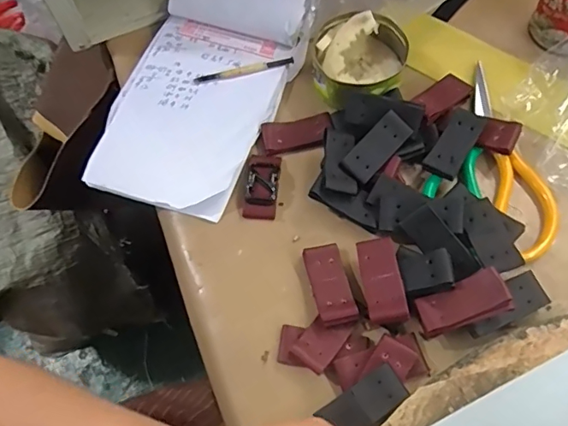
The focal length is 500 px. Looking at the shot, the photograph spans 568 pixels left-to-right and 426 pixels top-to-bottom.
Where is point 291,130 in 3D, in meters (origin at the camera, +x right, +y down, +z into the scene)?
(0.006, -0.072, 0.440)

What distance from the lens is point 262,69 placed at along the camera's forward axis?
0.46m

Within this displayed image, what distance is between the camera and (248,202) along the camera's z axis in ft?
1.34

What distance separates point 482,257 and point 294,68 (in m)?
0.24

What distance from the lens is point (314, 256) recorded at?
381 millimetres

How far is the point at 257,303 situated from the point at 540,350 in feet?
0.65

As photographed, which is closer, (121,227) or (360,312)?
(360,312)

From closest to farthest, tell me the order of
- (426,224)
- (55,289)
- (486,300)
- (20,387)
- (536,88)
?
(20,387) → (486,300) → (426,224) → (536,88) → (55,289)

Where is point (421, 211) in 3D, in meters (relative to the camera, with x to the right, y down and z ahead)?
(0.102, -0.001, 0.371)

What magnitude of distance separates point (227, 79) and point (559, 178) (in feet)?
0.97

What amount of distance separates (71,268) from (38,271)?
4.6 centimetres

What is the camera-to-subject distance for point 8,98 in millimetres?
785

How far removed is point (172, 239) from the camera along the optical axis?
0.40 meters

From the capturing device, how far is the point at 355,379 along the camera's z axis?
1.114 feet

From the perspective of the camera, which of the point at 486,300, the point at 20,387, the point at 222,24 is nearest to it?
the point at 20,387

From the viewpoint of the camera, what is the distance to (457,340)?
357 millimetres

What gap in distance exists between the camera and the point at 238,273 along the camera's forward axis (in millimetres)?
388

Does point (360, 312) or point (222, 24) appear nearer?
point (360, 312)

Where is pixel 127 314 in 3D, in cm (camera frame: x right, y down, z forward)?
(-28.5, 18.5, 91.3)

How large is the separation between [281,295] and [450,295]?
122 mm

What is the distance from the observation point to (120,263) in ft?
2.70

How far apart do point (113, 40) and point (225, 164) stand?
19.6cm

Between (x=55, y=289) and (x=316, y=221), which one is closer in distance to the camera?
(x=316, y=221)
